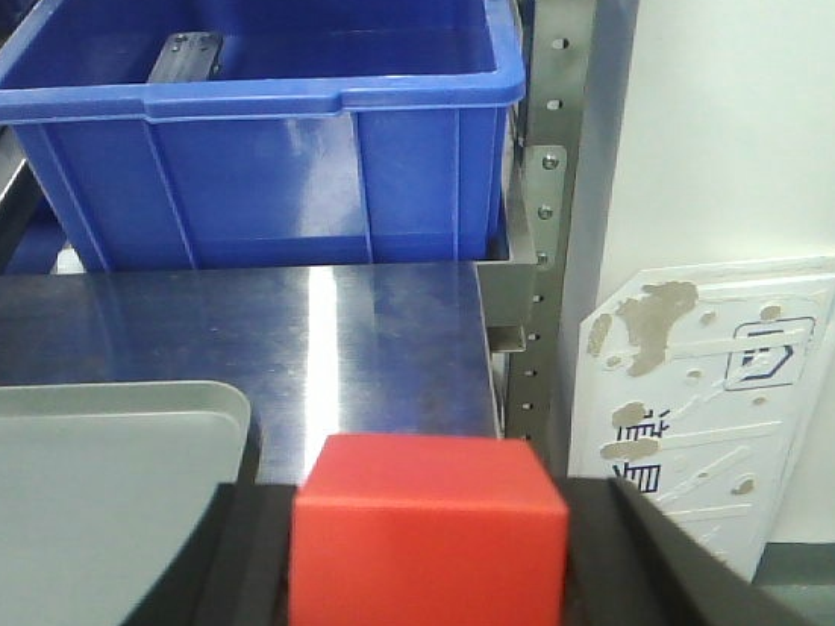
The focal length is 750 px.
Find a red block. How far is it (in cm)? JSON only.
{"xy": [428, 543], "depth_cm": 8.7}
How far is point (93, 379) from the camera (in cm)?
47.1
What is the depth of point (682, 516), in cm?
106.8
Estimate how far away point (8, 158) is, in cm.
71.6
